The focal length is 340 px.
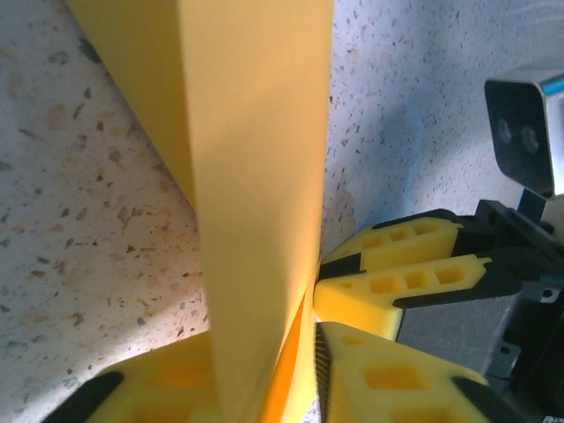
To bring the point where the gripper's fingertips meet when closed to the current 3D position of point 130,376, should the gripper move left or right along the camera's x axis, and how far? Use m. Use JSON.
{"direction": "left", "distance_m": 0.029}

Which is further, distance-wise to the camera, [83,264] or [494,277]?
[494,277]

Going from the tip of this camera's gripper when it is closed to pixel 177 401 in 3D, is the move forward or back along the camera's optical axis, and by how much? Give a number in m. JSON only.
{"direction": "back", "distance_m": 0.036}

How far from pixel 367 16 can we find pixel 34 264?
0.133 m

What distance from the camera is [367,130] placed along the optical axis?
0.499 feet

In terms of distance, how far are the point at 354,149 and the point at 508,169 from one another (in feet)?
0.209

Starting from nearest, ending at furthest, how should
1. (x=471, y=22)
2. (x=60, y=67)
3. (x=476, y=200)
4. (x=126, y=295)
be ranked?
(x=60, y=67) < (x=126, y=295) < (x=471, y=22) < (x=476, y=200)

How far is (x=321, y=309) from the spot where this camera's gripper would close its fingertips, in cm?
5.1

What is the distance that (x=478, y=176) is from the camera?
1.006ft

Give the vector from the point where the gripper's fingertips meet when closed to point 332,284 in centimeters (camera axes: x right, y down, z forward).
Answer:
(1.9, -0.5, 4.4)

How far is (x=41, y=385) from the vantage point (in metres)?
0.081

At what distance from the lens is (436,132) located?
0.683ft

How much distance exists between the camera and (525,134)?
0.398 feet

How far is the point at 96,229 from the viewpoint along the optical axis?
80 millimetres

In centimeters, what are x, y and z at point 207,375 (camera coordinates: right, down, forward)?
(-1.5, 3.4, 7.0)

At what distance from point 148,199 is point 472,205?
316 millimetres

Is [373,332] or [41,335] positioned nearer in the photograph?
[41,335]

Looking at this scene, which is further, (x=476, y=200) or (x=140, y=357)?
(x=476, y=200)

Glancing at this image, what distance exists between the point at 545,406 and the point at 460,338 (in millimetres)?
39

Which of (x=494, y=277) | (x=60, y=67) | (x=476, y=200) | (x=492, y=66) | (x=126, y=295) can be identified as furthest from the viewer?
(x=476, y=200)

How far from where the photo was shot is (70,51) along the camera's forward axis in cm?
6.6

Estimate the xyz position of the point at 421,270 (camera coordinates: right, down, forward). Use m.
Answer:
(0.052, 0.022, 0.128)

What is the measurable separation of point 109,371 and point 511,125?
0.149 m

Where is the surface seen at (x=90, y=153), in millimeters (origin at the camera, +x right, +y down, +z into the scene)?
(-42, -12, 74)

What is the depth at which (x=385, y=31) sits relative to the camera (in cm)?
14.0

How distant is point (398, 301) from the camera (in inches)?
4.59

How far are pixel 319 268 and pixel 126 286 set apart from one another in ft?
0.271
